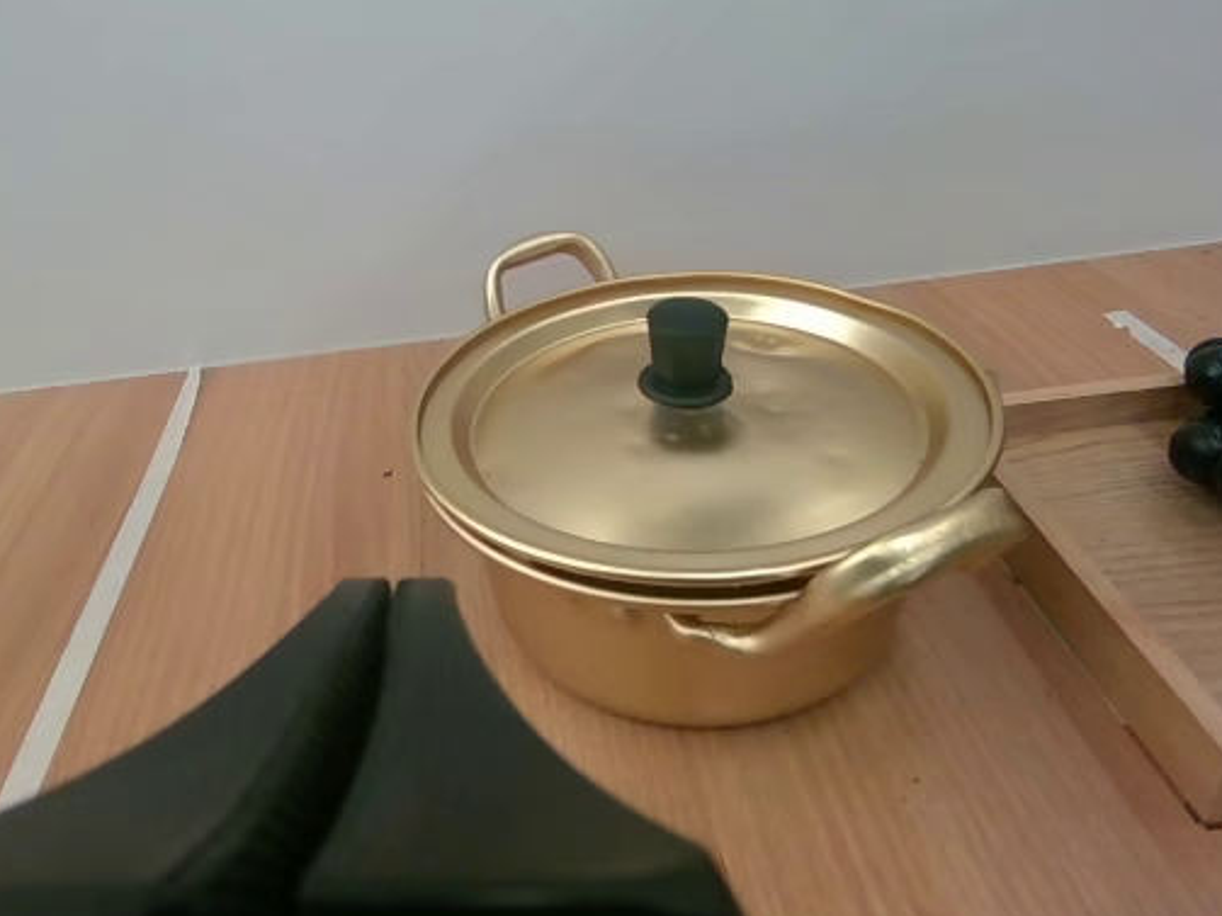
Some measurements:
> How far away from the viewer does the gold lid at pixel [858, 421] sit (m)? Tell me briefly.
Its depth is about 0.270 m.
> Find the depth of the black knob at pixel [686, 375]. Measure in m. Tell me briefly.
0.274 m.
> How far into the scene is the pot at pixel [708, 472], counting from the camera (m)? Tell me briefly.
About 0.255 m.
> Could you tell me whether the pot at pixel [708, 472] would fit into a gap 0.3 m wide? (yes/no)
yes
